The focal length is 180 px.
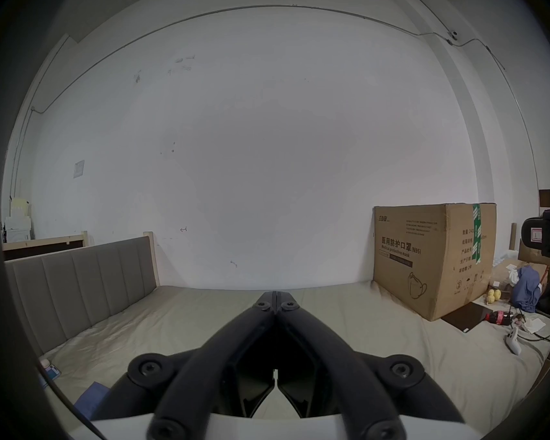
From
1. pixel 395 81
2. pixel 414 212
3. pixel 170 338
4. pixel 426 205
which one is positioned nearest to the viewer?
pixel 170 338

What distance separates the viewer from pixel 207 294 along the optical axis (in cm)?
102.5

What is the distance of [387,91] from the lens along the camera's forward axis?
40.89 inches

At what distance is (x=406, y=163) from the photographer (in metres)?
1.070

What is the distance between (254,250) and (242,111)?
92.3 cm

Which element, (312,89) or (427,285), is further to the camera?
(312,89)

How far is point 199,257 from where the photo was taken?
3.686ft

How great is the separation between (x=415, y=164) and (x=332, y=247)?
0.905 meters

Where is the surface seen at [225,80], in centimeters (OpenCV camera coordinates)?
(-36.9, -102.6, 106.6)

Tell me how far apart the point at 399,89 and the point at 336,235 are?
1367 mm

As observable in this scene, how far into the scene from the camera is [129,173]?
3.575 ft

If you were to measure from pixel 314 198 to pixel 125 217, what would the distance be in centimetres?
139.3

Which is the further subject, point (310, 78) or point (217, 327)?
point (310, 78)

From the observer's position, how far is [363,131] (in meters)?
1.067

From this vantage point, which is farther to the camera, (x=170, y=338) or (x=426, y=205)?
(x=426, y=205)

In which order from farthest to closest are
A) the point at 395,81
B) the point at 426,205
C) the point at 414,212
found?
the point at 395,81
the point at 414,212
the point at 426,205

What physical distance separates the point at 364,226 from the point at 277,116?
91.7cm

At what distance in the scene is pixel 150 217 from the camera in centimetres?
110.9

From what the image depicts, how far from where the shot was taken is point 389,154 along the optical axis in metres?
1.070

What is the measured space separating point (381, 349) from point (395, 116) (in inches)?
58.00

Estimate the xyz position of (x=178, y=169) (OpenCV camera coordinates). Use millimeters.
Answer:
(-651, -340, 1099)

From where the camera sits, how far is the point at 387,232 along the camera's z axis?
0.948 m

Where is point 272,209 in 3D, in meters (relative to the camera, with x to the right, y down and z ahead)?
(-0.013, -0.061, 1.105)
